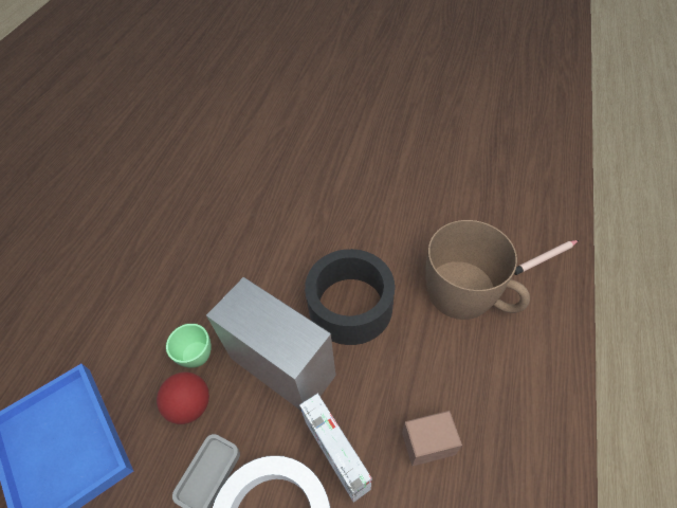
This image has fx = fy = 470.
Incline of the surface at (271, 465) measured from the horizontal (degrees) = 0°
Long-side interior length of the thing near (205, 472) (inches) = 2.4 in
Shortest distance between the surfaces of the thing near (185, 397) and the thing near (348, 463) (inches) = 3.9 in
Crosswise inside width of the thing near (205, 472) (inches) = 1.2 in
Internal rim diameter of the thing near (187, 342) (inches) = 1.6 in
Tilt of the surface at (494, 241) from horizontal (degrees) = 88°
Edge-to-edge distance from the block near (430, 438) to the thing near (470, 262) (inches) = 4.5 in
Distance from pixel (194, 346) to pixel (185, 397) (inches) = 3.5 in
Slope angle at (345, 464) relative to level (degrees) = 1°
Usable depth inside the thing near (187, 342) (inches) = 1.2 in
